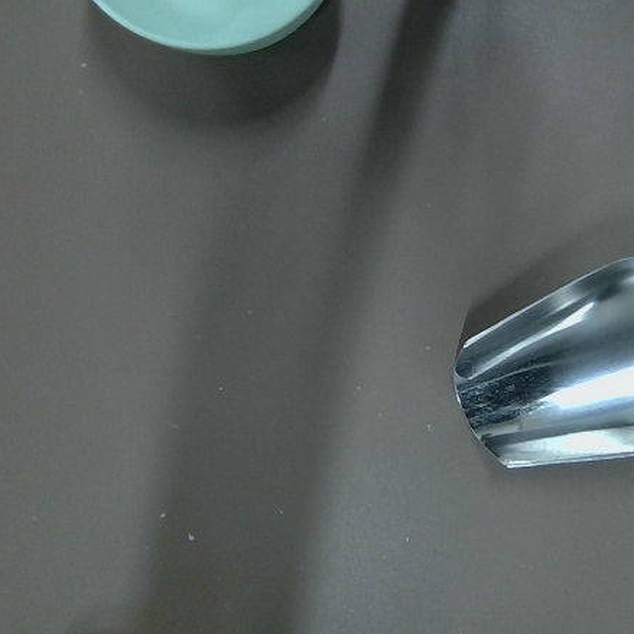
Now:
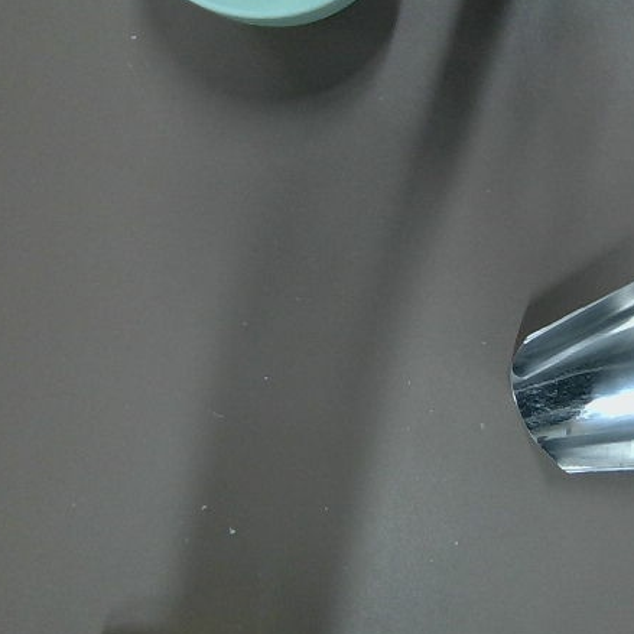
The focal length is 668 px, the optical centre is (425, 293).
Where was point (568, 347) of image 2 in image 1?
[506, 349]
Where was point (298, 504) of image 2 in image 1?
[255, 509]
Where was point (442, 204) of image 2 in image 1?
[385, 218]
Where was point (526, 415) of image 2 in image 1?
[470, 415]
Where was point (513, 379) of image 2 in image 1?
[457, 380]
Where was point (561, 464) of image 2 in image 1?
[502, 460]
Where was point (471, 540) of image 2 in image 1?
[422, 536]
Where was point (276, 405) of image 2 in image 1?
[231, 414]
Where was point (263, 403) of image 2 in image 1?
[219, 413]
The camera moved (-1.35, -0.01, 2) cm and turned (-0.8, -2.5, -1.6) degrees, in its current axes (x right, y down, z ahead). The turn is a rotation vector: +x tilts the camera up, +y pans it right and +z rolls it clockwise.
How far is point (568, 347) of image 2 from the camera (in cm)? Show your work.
In image 1: (506, 349)
Lens distortion: small
Without the rotation = (506, 349) rotated by (0.8, 2.5, 1.6) degrees = (534, 343)
Parallax in x = 534 - 568 = -34 px
Pixels from centre = 534 - 425 = 109 px
Depth = (focal length * move right - pixels from centre * move ahead) / parallax = (668 * (-1.35) - 109 * 2) / (-34) = (-901.8 - 218) / (-34) = -1119.8 / (-34) = 32.9 cm
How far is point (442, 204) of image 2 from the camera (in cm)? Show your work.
In image 1: (385, 218)
Lens distortion: small
Without the rotation = (385, 218) rotated by (0.8, 2.5, 1.6) degrees = (416, 208)
Parallax in x = 416 - 442 = -26 px
Pixels from centre = 416 - 425 = -9 px
Depth = (focal length * move right - pixels from centre * move ahead) / parallax = (668 * (-1.35) - (-9) * 2) / (-26) = (-901.8 - (-18)) / (-26) = -883.8 / (-26) = 34.0 cm
